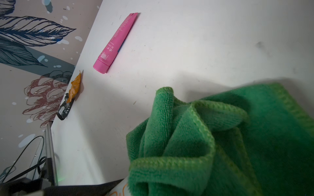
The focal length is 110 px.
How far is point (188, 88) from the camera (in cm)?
10.8
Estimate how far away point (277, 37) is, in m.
0.08
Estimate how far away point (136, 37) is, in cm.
19.7
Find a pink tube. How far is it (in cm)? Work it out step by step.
Location: (117, 43)
Edges: (98, 71), (133, 13)
Size in pixels = √((133 − 98)² + (71 − 13)²) = 68 px
Actual size ≈ 13.5 cm
Distance = focal length × actual size ÷ size in pixels = 110 × 13.5 ÷ 68 = 21.8 cm
